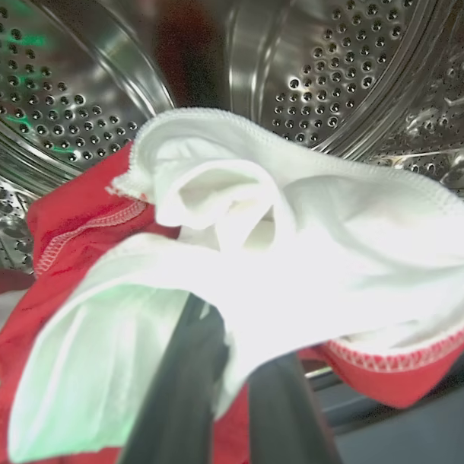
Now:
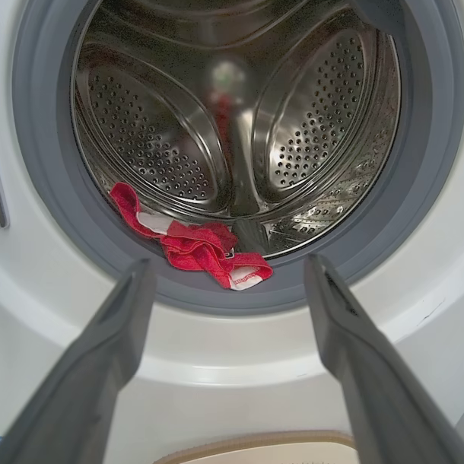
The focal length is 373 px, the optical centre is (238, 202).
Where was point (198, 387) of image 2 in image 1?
out of view
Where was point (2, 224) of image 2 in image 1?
out of view
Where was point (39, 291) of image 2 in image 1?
out of view
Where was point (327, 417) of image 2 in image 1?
out of view
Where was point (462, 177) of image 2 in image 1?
out of view
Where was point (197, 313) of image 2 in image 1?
out of view
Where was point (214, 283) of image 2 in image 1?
out of view
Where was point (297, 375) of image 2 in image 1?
out of view
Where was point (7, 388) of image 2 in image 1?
out of view
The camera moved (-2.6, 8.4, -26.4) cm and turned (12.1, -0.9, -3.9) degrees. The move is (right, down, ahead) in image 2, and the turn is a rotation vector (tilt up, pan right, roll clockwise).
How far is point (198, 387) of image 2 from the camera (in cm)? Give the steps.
Same point in image 1: out of view, so can't triangulate
Depth ≈ 35.2 cm
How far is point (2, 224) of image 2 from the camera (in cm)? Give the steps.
Same point in image 1: out of view, so can't triangulate
Depth ≈ 27.3 cm
